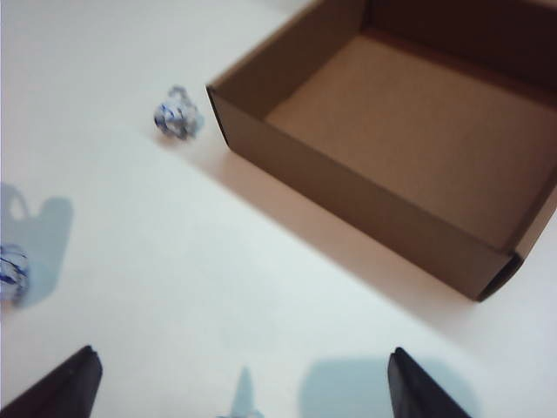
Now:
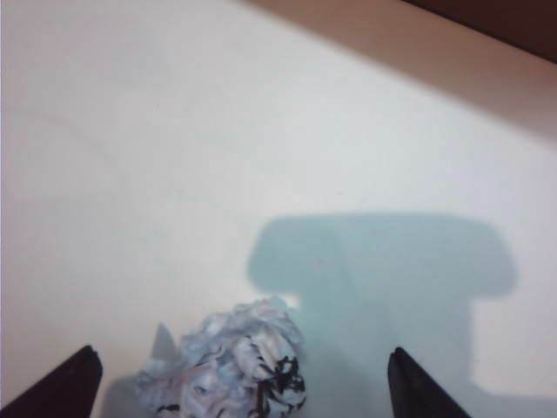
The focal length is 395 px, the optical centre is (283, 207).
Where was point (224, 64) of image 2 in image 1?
[247, 252]
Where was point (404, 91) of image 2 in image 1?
[351, 285]
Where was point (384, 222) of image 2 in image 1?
[331, 369]
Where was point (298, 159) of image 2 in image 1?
[284, 319]
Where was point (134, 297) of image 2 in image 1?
[167, 400]
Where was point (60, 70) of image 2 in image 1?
[144, 240]
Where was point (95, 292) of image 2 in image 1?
[142, 393]
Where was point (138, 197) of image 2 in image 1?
[181, 331]
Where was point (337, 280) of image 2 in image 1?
[298, 405]
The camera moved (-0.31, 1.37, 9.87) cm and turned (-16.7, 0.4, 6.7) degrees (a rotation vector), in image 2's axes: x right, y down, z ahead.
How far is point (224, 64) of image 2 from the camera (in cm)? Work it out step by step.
Same point in image 1: (247, 252)
Lens distortion: small
With the camera's turn undone = (247, 252) rotated by (16.7, -0.4, -6.7) degrees = (243, 140)
Shift in y = 140 - 64 = 76 px
Pixels from centre = 140 - 207 = -67 px
Depth = (focal length * move down - pixels from centre * move ahead) / shift = (395 * 1.37 - (-67) * 9.87) / 76 = (541.15 - (-661.29)) / 76 = 1202.44 / 76 = 15.8 cm
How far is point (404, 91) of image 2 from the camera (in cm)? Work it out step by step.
Same point in image 1: (351, 285)
Lens distortion: small
With the camera's turn undone = (351, 285) rotated by (16.7, -0.4, -6.7) degrees = (349, 161)
Shift in y = 161 - 91 = 70 px
Pixels from centre = 161 - 207 = -46 px
Depth = (focal length * move down - pixels from centre * move ahead) / shift = (395 * 1.37 - (-46) * 9.87) / 70 = (541.15 - (-454.02)) / 70 = 995.17 / 70 = 14.2 cm
